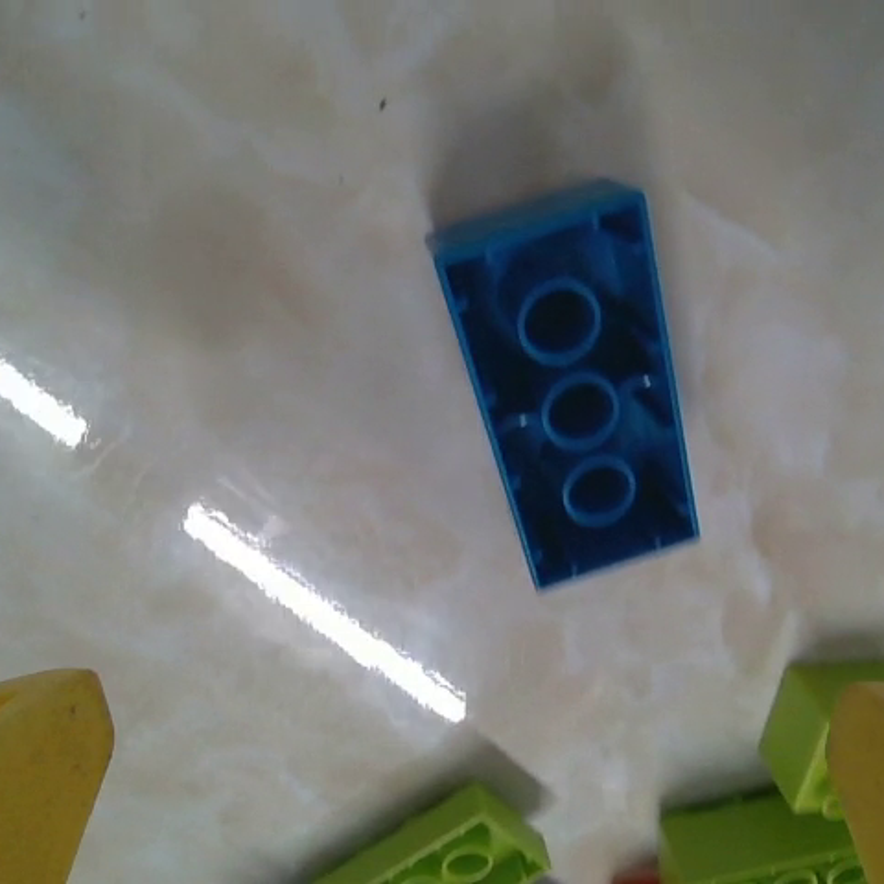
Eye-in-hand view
Tell me how the hand must move, in its own frame, to be at the blue brick at (553, 290). Report lengths in centimetres. Roughly is fine.
=> Right: 1cm, then up: 5cm, then forward: 4cm
